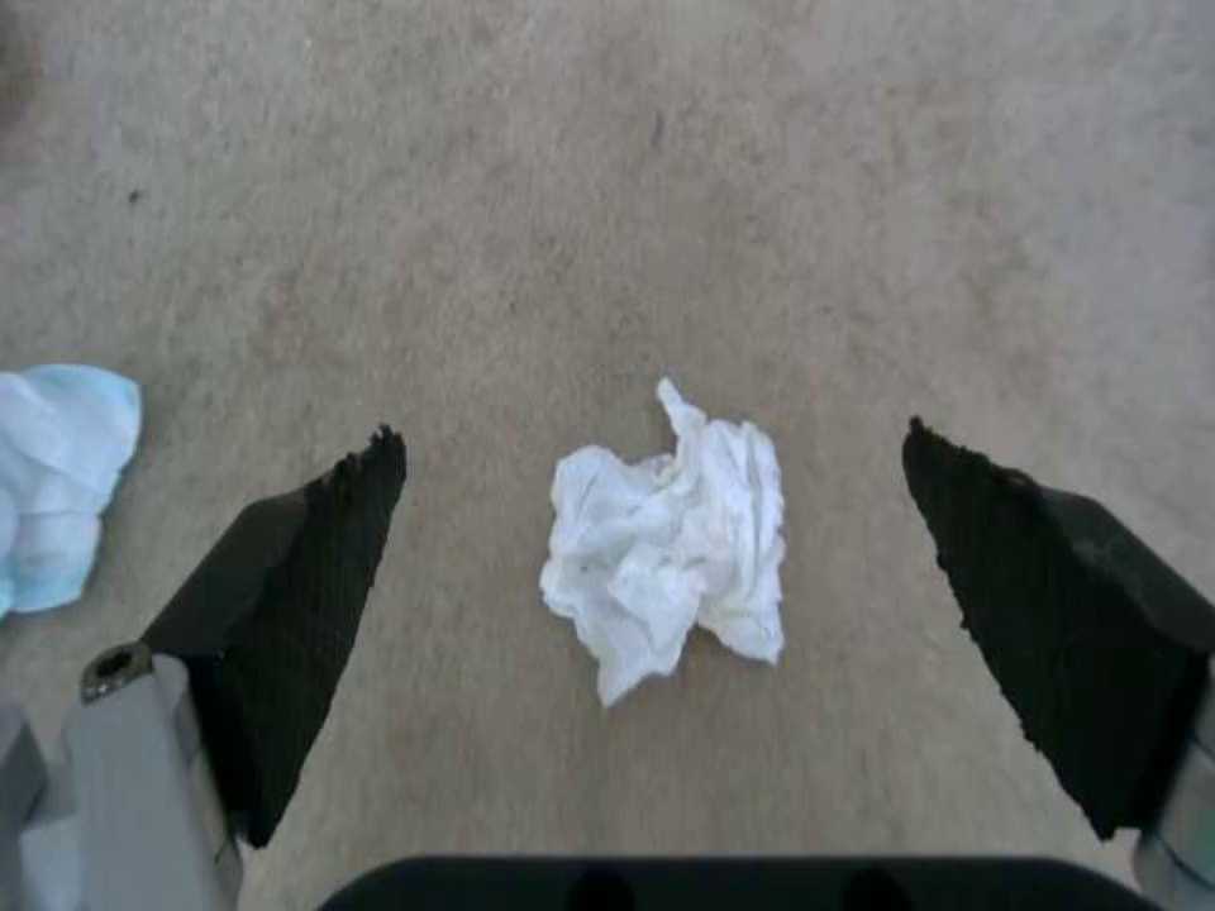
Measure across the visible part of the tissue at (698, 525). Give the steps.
True size ≈ 11.1 cm
Edges: (543, 566), (784, 503)
Size in the image = √((784 − 543)² + (566 − 503)²) = 249 px
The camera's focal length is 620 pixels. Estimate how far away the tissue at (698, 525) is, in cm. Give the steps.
Distance = focal length × true size ÷ size in the image = 620 × 11.1 ÷ 249 = 27.6 cm
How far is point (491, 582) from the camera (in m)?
0.290
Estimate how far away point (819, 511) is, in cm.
28.9
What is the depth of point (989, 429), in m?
0.294
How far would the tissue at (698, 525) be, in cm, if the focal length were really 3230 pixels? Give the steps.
Distance = focal length × true size ÷ size in the image = 3230 × 11.1 ÷ 249 = 144.0 cm
